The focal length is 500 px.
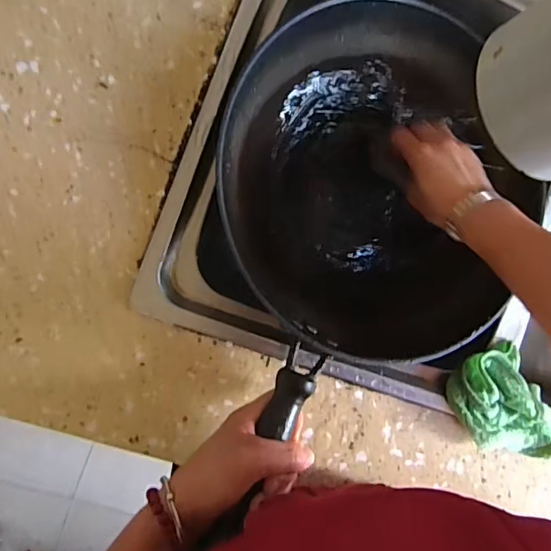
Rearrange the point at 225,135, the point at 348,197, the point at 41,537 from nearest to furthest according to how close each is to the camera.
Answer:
the point at 225,135
the point at 348,197
the point at 41,537

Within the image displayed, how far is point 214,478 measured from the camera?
374mm

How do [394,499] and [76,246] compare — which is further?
[76,246]

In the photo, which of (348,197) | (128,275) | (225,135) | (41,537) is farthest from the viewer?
(41,537)

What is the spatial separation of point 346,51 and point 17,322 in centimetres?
39.1

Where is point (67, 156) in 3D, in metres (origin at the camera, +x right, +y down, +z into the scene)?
(-0.171, -0.101, 0.435)

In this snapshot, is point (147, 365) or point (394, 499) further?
point (147, 365)

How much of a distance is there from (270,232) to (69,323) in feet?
0.640

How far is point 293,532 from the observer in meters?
0.285

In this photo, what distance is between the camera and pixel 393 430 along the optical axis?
47.9 cm

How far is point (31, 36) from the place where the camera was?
426 mm

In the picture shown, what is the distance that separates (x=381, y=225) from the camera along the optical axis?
0.545 metres

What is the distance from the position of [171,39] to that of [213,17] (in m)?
0.041

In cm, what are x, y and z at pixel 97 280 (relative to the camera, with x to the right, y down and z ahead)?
(-14.8, 0.3, 44.4)

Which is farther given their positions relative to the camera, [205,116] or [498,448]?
[498,448]

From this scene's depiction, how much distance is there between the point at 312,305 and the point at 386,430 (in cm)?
14.1

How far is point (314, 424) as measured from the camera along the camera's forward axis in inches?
18.53

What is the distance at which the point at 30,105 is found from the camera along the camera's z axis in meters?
0.430

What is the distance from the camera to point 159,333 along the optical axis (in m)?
0.453

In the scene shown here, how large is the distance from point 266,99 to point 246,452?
12.19 inches

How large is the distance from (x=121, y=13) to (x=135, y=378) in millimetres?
312

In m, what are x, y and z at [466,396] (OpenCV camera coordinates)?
(0.184, 0.115, 0.463)

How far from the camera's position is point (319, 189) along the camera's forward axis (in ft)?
1.730
